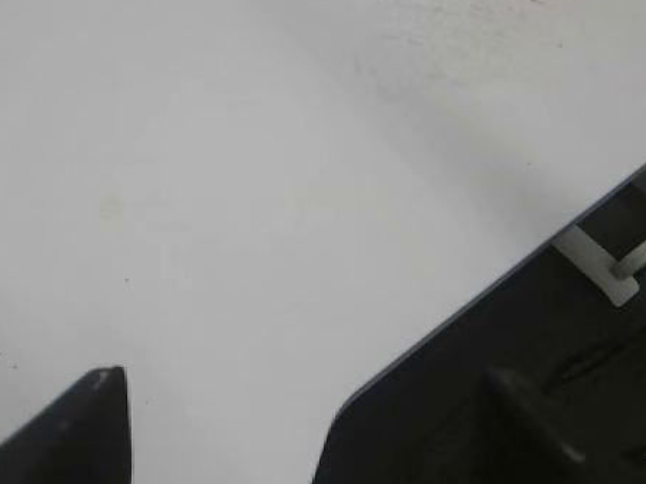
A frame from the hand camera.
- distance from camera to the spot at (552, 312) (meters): 1.160
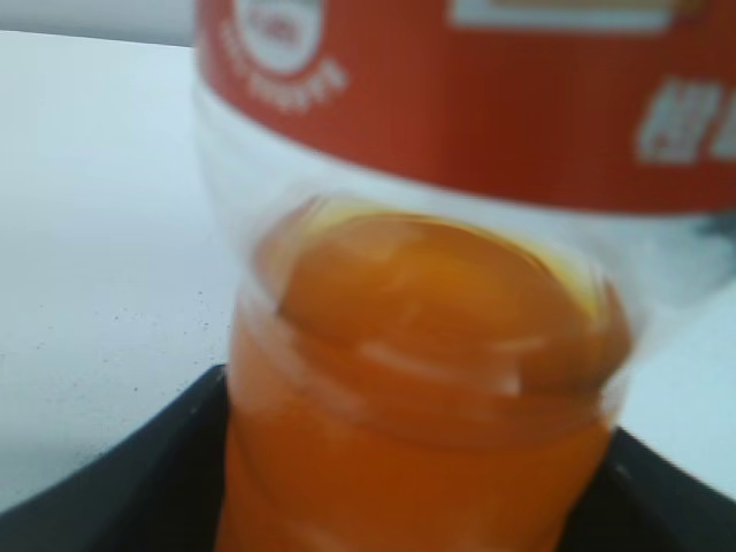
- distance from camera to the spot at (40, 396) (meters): 0.159
